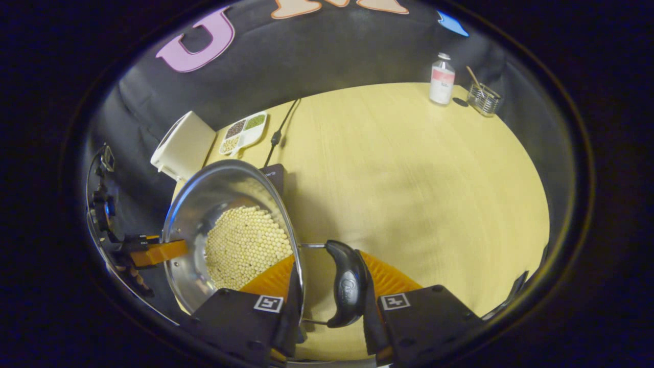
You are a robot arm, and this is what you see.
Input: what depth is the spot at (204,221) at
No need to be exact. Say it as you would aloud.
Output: Twenty-two centimetres.
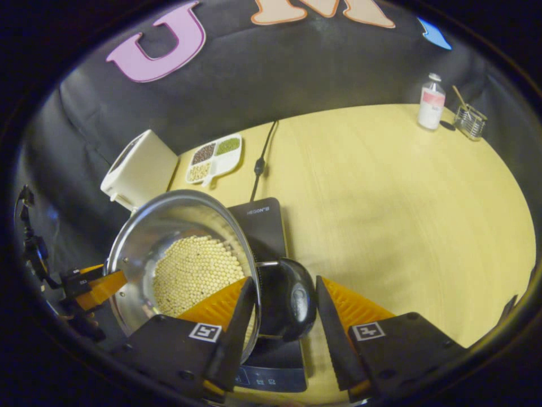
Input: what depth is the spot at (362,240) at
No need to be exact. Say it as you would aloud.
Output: Twenty-four centimetres.
